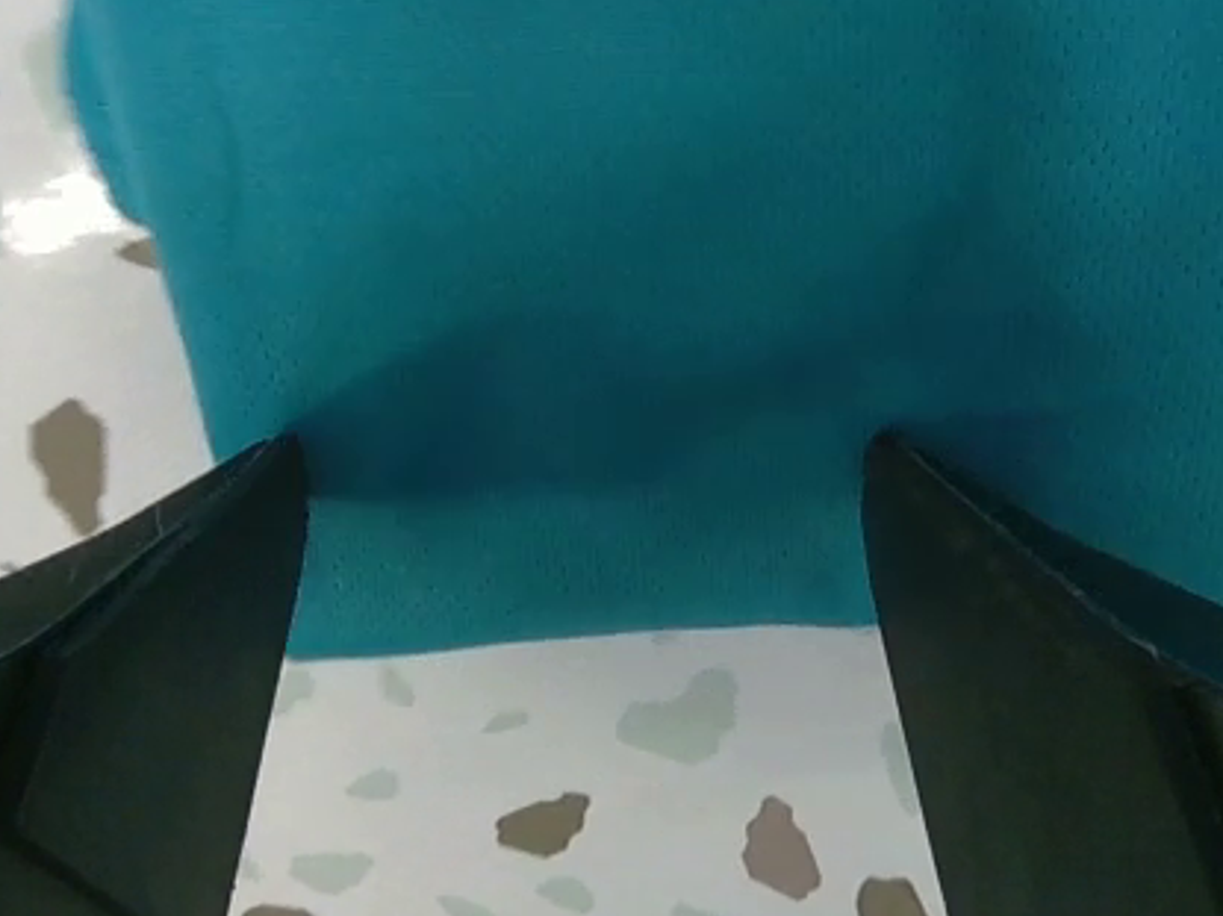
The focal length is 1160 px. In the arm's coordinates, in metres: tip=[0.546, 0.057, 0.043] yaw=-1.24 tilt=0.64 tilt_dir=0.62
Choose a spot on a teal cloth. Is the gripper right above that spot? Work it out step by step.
Teal cloth: at (664, 48)
Where the gripper would land: (583, 465)
Offset right in the image: about 0.011 m
Offset up in the image: about 0.052 m
Image right, in the arm's axes = (cos(yaw), sin(yaw)) = (cos(-1.24), sin(-1.24)) = (0.325, -0.946)
Image up, in the arm's axes = (-sin(yaw), cos(yaw)) = (0.946, 0.325)
Move = offset right * image right + offset up * image up = 0.011 * (0.325, -0.946) + 0.052 * (0.946, 0.325) = (0.053, 0.006) m
Target = tip + move = (0.546, 0.057) + (0.053, 0.006) = (0.599, 0.063) m
Distance to move = sqrt(0.053^2 + 0.006^2) = 0.053 m
Lined up (within 0.02 m)? 0.053 >= 0.02, so no
